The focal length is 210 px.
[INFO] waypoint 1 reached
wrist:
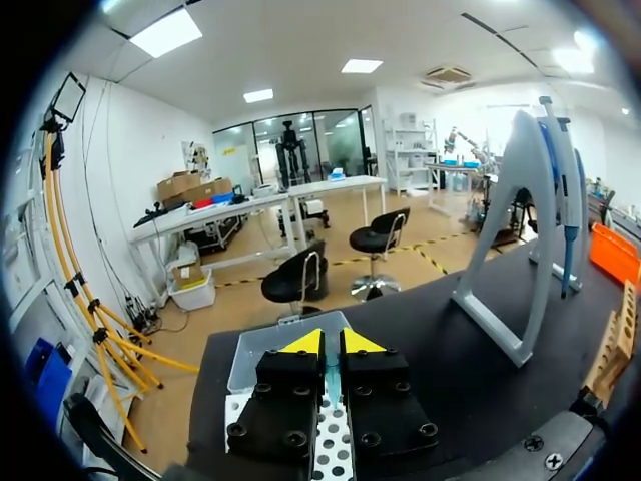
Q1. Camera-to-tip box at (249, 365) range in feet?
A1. Close to 0.7 feet.

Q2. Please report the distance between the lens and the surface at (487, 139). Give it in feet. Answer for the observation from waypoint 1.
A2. Roughly 6.9 feet from the viewpoint.

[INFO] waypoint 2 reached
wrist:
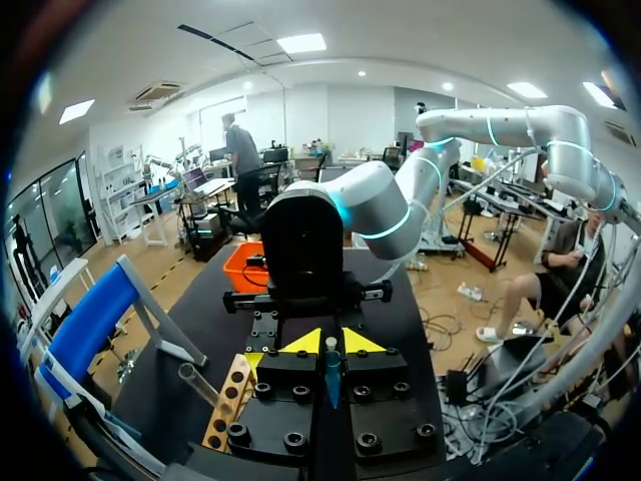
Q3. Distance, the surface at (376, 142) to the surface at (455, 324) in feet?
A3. I get 14.6 feet.

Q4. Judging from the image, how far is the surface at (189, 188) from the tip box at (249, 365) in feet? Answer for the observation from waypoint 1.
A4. My estimate is 10.4 feet.

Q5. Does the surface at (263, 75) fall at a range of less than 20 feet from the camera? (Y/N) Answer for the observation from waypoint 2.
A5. Y

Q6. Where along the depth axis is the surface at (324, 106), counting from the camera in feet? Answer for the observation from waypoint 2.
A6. 13.4 feet or so.

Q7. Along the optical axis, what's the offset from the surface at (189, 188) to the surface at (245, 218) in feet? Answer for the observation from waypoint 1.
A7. By about 4.8 feet.

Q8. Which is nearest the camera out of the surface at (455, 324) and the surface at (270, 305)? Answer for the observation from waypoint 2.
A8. It looks like the surface at (270, 305) is nearer.

